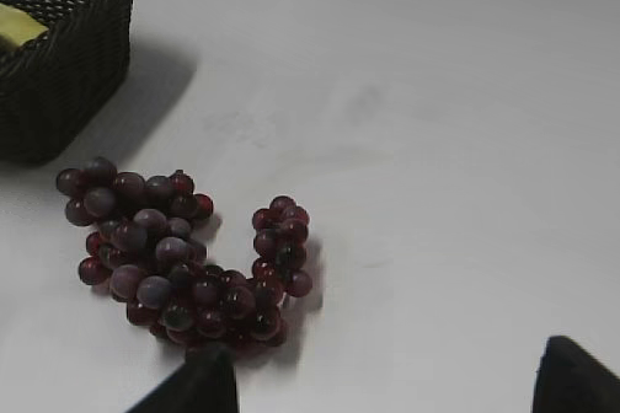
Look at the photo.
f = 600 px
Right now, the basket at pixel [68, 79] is 39.3cm from the gripper tips.
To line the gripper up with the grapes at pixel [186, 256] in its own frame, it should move 11.1cm to the left and 6.4cm down.
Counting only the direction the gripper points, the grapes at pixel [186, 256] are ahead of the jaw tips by 21.7cm.
